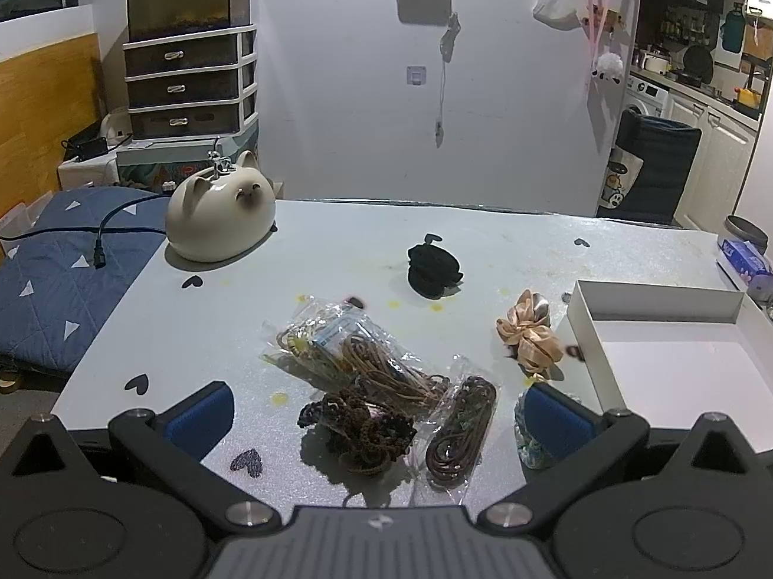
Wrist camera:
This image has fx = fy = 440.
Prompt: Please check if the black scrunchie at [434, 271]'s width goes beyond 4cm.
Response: Yes.

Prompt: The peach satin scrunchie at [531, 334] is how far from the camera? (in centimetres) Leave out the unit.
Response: 45.5

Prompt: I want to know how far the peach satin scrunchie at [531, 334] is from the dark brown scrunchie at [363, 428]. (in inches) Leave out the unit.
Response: 9.0

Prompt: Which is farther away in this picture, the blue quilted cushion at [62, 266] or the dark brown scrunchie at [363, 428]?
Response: blue quilted cushion

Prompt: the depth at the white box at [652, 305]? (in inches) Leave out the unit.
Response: 20.2

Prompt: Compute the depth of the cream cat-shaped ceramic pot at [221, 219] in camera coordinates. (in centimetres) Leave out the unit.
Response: 55.8

